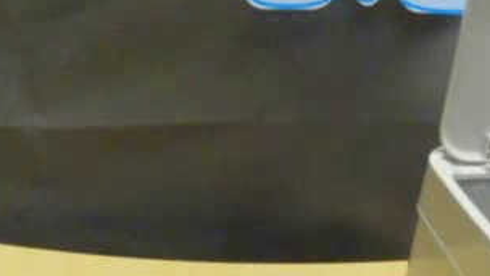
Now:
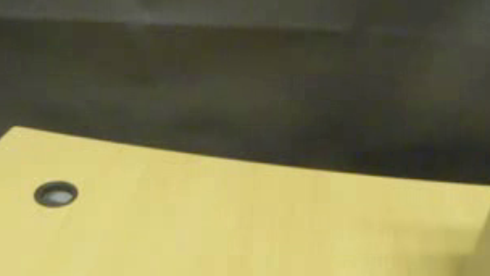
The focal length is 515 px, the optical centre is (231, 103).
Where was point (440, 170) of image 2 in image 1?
[357, 250]
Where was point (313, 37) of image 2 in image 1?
[209, 129]
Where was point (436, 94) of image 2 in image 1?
[346, 174]
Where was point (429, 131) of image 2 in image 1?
[344, 211]
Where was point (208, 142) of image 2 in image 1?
[115, 240]
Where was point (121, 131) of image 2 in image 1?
[27, 233]
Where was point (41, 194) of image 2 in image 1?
out of view
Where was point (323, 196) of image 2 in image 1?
out of view
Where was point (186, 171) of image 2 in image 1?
[93, 273]
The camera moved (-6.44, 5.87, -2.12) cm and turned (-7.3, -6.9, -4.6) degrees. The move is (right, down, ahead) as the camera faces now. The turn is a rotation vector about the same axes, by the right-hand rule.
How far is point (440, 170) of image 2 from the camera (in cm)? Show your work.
Match in image 1: (357, 250)
Lens distortion: too large to triangulate
Estimated depth ≈ 82.3 cm
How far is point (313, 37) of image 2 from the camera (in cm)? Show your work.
Match in image 1: (209, 129)
Lens distortion: too large to triangulate
Estimated depth ≈ 74.0 cm
